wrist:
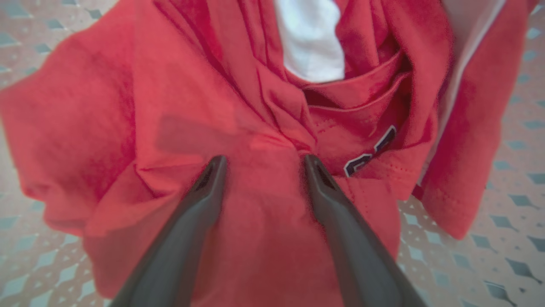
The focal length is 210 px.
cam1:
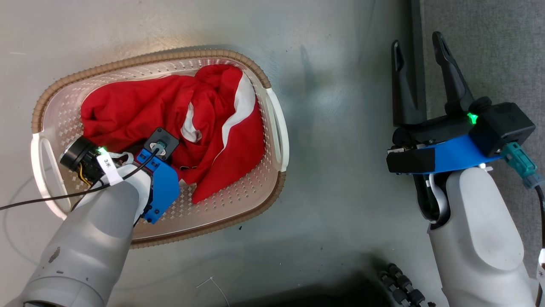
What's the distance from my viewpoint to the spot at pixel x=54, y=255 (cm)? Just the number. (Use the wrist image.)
10.2
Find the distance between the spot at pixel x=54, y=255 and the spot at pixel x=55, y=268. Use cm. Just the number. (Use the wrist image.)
0.7
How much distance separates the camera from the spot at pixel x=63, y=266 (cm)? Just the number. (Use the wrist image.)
10.3
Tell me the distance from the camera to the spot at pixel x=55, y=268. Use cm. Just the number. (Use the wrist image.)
10.0
